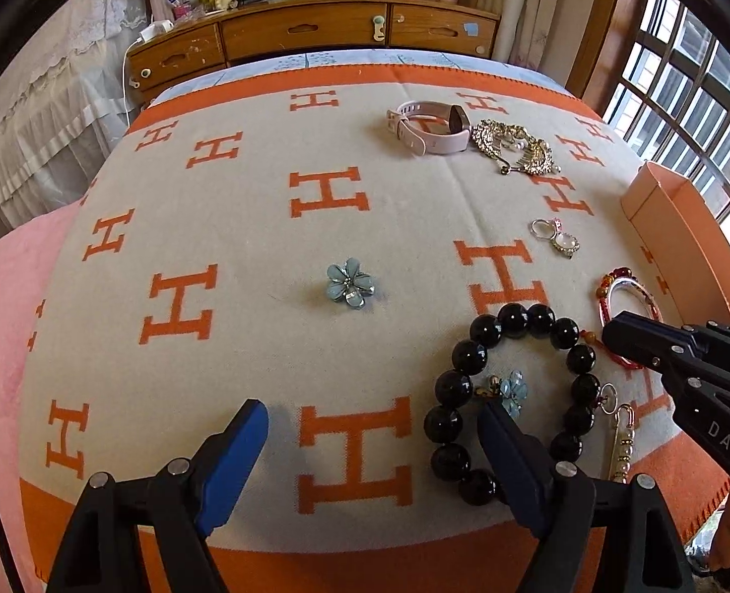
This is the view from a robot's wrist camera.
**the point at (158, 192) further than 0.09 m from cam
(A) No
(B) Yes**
(B) Yes

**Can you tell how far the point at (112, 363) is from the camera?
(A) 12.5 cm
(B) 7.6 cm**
(A) 12.5 cm

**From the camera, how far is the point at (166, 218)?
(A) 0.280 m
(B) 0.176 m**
(B) 0.176 m

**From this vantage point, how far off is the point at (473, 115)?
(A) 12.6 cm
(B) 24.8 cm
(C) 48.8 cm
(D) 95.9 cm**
(B) 24.8 cm

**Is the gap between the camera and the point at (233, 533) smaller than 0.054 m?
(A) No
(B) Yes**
(A) No

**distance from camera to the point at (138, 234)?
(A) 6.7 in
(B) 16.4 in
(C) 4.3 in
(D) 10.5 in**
(A) 6.7 in

